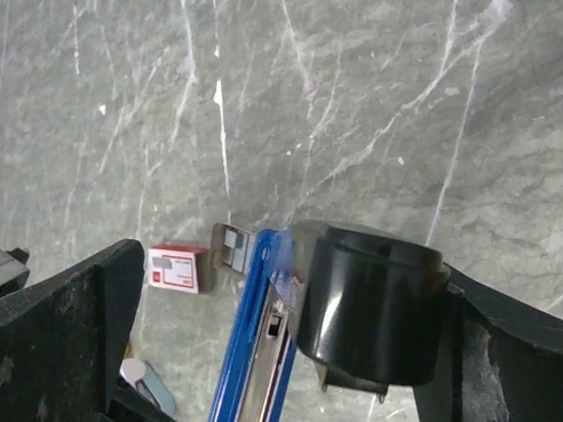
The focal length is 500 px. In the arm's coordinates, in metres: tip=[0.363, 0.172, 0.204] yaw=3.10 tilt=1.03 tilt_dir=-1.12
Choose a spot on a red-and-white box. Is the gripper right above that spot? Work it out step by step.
Red-and-white box: pixel (177, 268)
Spot straight below the gripper: (476, 214)
Offset right in the image ~ -0.260 m
Offset up in the image ~ -0.058 m
Image right, in the arm's axes = (cos(yaw), sin(yaw)) = (cos(3.10), sin(3.10)) = (-0.999, 0.042)
Image up, in the arm's axes = (-sin(yaw), cos(yaw)) = (-0.042, -0.999)
Move = offset right * image right + offset up * image up = -0.260 * (-0.999, 0.042) + (-0.058) * (-0.042, -0.999) = (0.262, 0.047) m
New position = tip + move = (0.363, 0.172) + (0.262, 0.047) = (0.625, 0.219) m
Distance to move = sqrt(0.262**2 + 0.047**2) = 0.266 m
Lined up (within 0.02 m)? 0.266 >= 0.02, so no
